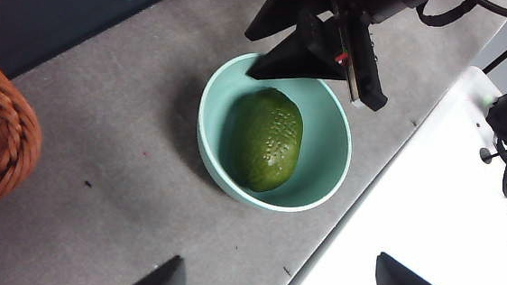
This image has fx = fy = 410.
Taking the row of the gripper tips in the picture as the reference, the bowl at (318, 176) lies above it.
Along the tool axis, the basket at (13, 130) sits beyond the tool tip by 3.9 inches.
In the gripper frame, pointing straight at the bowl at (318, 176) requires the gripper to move down.
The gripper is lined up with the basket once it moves 5.4 inches left and 0.6 inches up.
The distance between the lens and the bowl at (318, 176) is 12.4 inches.
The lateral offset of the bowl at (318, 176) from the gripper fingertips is 1.1 inches right.
